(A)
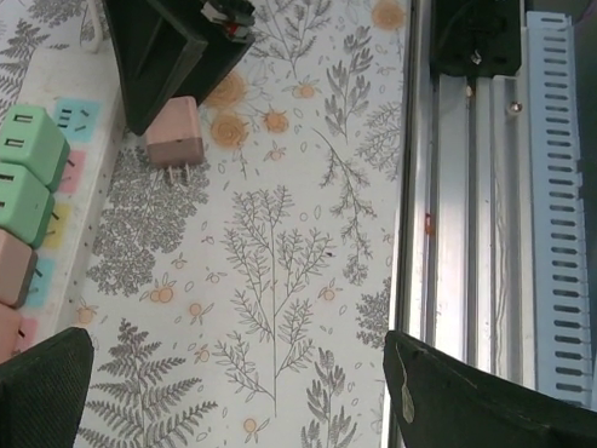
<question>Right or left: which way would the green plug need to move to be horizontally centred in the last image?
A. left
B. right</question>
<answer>B</answer>
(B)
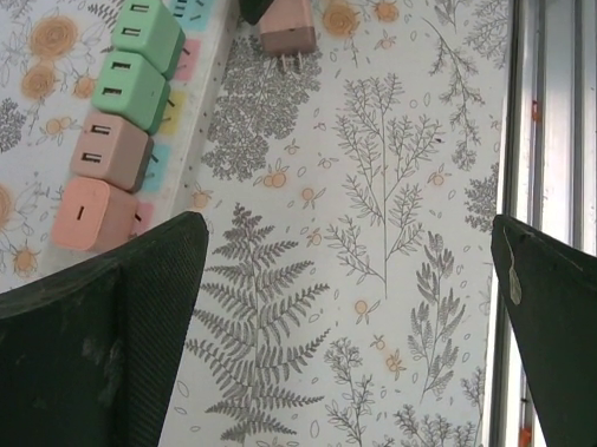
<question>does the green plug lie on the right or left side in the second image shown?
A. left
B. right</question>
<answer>A</answer>
